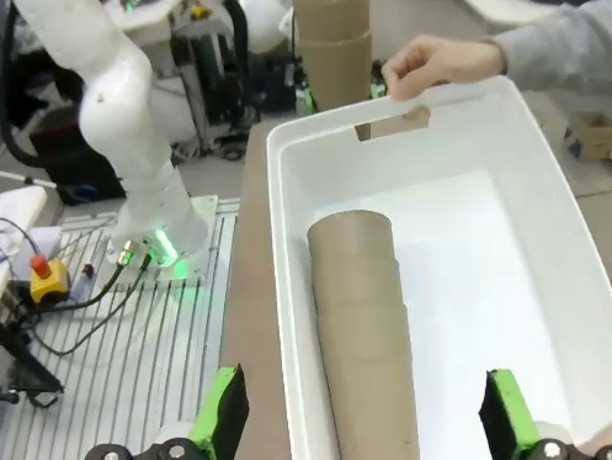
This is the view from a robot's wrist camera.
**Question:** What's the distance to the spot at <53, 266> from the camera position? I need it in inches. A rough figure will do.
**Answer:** The depth is 33 in.

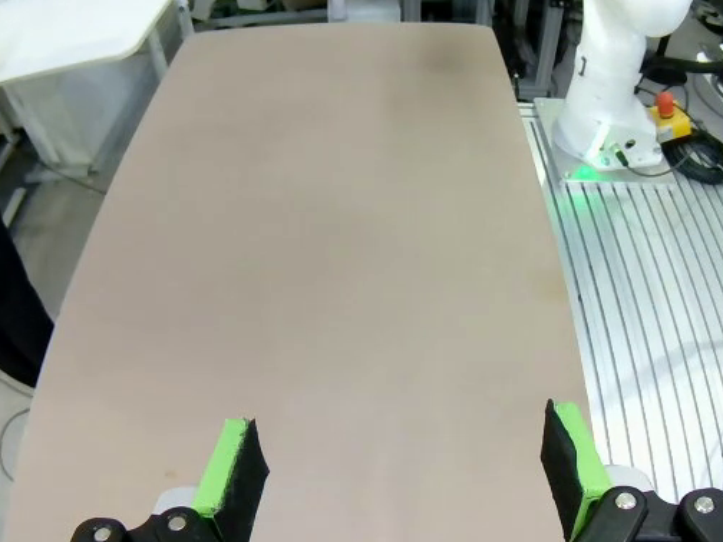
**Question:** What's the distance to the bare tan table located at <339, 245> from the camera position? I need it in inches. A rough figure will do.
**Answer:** The depth is 24 in.

